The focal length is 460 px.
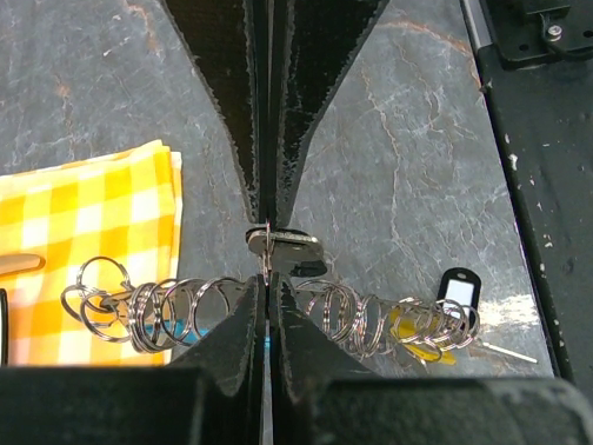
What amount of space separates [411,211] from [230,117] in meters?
0.233

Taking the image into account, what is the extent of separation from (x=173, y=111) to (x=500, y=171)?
10.27 inches

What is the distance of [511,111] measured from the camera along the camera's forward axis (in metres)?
0.319

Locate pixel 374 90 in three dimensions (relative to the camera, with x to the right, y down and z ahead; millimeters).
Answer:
(59, -100, 354)

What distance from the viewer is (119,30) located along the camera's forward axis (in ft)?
1.494

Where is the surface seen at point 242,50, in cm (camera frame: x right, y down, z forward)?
(-0.9, -2.9, 7.8)

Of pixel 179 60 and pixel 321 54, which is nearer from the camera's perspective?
pixel 321 54

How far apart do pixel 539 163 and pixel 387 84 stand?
0.121 meters

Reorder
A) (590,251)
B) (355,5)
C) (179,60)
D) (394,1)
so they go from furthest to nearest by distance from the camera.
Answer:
(179,60)
(394,1)
(590,251)
(355,5)

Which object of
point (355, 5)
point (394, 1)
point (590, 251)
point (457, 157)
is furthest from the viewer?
point (394, 1)

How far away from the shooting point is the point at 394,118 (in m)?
0.339

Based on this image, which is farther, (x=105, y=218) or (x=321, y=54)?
(x=105, y=218)

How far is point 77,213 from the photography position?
14.36 inches

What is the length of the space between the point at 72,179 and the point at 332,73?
0.356 meters

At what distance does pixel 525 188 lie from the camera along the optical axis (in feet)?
0.969

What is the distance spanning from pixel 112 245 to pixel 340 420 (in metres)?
0.343

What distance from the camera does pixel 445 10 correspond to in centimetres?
36.9

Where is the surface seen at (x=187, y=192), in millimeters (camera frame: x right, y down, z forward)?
(-85, -23, 355)

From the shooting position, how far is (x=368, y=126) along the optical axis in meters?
0.342

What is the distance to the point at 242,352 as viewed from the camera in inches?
3.37

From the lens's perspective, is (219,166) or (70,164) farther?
(70,164)

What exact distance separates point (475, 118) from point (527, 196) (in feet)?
0.220

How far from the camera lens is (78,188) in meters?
0.374
